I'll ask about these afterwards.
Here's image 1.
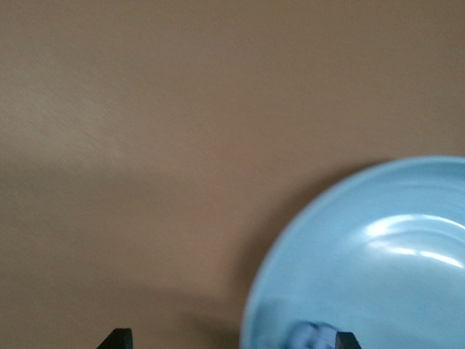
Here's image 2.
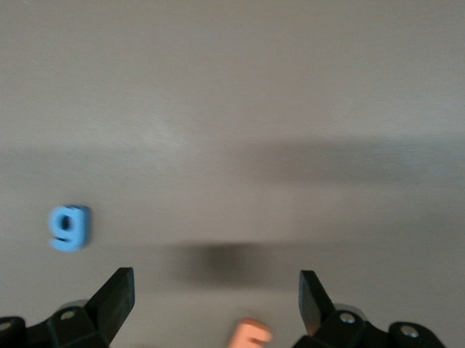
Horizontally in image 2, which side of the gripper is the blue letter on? Left.
